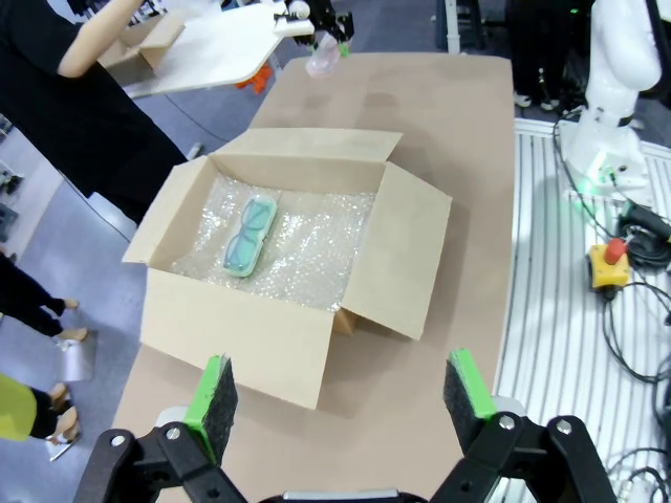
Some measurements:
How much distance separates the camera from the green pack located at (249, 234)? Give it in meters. 0.661
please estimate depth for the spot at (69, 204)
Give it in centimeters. 258.9
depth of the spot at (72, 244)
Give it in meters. 2.305
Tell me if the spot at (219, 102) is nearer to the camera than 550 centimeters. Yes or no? Yes.
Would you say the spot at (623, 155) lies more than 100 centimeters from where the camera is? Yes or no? No.
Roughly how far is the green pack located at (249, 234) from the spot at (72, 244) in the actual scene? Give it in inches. 94.6
